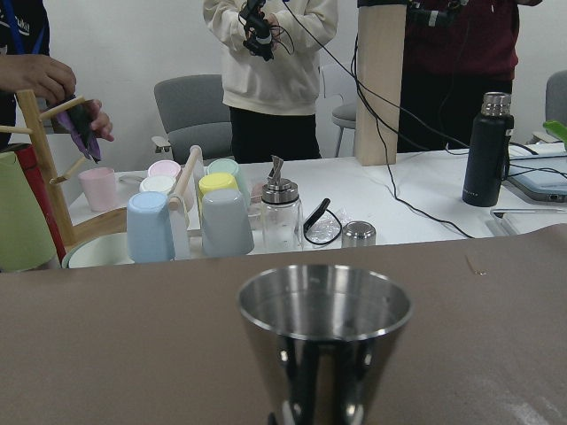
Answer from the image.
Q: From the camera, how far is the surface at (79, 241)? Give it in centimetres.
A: 77.4 centimetres
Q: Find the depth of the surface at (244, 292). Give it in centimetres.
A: 22.0 centimetres
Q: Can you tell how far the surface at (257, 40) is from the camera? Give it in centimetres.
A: 122.1 centimetres
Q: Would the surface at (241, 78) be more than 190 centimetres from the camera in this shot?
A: no
